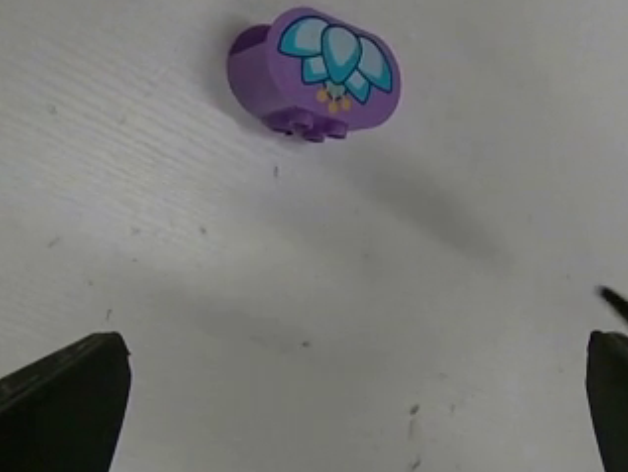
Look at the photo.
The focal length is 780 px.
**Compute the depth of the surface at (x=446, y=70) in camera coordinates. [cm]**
37.2 cm from the camera.

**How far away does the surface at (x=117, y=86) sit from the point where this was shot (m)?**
Close to 0.286 m.

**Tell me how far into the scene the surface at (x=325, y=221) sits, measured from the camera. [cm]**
The surface at (x=325, y=221) sits about 33.4 cm away.

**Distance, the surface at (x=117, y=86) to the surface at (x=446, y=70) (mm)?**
I get 162 mm.

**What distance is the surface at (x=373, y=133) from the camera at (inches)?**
About 13.7 in.

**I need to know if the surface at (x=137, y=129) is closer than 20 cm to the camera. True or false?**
false

